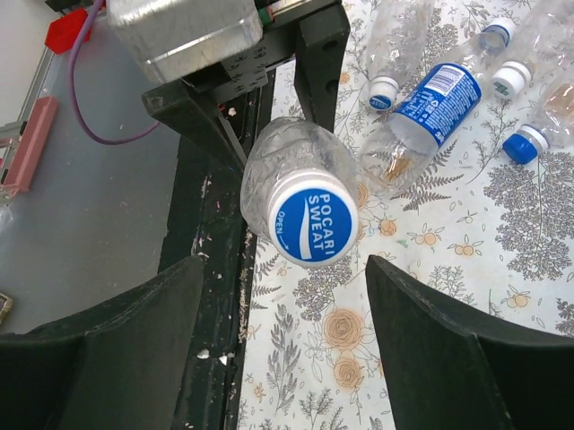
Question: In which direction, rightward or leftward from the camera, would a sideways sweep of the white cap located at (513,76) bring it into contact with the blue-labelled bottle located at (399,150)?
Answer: Leftward.

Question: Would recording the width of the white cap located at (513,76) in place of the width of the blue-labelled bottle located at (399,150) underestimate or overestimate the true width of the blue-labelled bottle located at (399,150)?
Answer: Underestimate.

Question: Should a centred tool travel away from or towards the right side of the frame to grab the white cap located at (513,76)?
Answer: Towards.

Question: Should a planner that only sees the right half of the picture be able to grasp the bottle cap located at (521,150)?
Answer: Yes.

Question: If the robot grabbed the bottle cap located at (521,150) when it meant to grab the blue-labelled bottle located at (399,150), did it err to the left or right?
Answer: Right.

